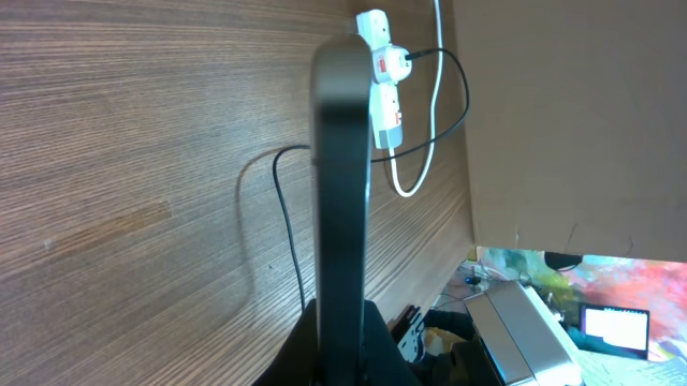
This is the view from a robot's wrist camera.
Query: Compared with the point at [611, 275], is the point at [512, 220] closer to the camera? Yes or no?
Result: Yes
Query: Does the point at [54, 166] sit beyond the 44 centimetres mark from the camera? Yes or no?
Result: No
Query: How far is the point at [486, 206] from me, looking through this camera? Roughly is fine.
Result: Approximately 89 centimetres.
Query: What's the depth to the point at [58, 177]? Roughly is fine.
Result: 24 centimetres, roughly.
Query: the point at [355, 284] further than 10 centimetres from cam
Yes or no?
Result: No
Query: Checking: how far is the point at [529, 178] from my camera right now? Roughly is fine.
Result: The depth is 81 centimetres.
